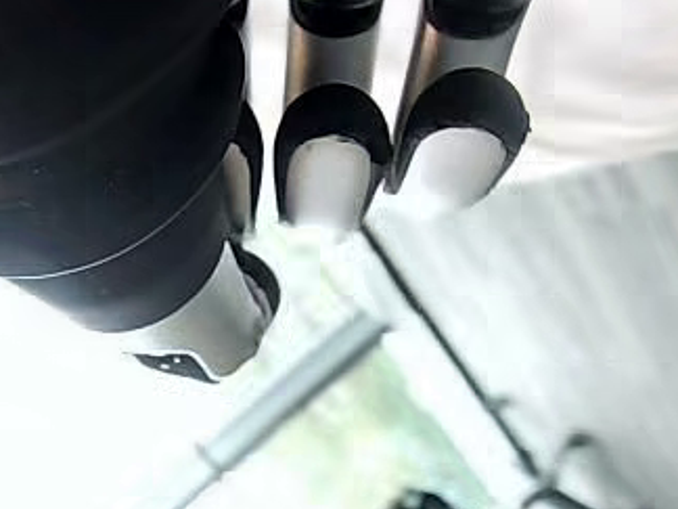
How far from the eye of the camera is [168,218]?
2.53 inches

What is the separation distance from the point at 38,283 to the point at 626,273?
54.99 inches

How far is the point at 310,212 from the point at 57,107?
2.73 inches

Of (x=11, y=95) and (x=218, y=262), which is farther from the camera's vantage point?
(x=218, y=262)

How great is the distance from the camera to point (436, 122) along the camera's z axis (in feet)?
0.373

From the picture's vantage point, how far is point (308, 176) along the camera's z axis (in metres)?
0.108

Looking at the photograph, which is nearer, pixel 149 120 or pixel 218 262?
pixel 149 120

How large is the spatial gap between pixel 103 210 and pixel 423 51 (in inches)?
3.13

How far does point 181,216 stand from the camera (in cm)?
7.1

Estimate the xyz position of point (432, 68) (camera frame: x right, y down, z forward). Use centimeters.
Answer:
(1.6, -3.3, 12.1)

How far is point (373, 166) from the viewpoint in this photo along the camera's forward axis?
0.110 meters

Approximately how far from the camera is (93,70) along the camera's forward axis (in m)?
0.048

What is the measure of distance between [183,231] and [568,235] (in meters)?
1.393

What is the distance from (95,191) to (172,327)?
35 mm

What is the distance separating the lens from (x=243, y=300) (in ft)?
0.325

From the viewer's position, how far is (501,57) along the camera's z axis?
4.90 inches

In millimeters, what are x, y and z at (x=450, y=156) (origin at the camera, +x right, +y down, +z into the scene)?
(18, -17, 116)

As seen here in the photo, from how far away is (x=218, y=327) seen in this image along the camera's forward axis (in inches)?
3.77

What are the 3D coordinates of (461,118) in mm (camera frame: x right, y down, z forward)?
(19, -22, 113)
